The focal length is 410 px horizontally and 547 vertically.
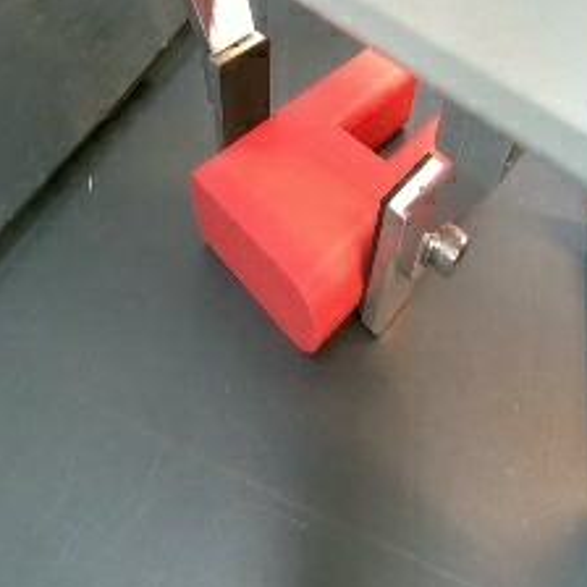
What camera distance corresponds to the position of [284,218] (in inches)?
5.36

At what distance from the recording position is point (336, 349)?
13.3 centimetres

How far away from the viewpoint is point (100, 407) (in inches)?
4.83

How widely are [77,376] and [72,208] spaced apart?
0.214 ft

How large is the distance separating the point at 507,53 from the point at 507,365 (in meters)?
0.09

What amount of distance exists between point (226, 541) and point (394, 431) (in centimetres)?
5.2

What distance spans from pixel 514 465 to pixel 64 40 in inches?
8.35

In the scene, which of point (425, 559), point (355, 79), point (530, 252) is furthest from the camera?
point (355, 79)

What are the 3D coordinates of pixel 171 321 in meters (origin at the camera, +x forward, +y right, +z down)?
(0.139, -0.042, 0.007)

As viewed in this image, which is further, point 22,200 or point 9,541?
point 22,200

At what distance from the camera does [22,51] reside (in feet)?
0.54

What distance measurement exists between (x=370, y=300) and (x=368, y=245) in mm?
13

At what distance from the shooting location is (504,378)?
0.13 metres

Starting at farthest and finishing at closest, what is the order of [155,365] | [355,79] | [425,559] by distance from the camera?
[355,79], [155,365], [425,559]

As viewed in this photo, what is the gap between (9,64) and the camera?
0.16m

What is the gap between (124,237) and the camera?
0.16 metres

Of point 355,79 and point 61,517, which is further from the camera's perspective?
point 355,79

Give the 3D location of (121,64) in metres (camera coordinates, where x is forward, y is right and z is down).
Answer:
(0.198, -0.083, -0.084)

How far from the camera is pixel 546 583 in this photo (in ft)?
0.32

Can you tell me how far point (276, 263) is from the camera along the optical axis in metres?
0.13

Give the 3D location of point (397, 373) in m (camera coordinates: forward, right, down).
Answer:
(0.128, 0.032, 0.019)

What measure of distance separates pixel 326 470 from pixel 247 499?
0.073ft

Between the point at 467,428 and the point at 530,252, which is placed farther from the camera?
the point at 530,252
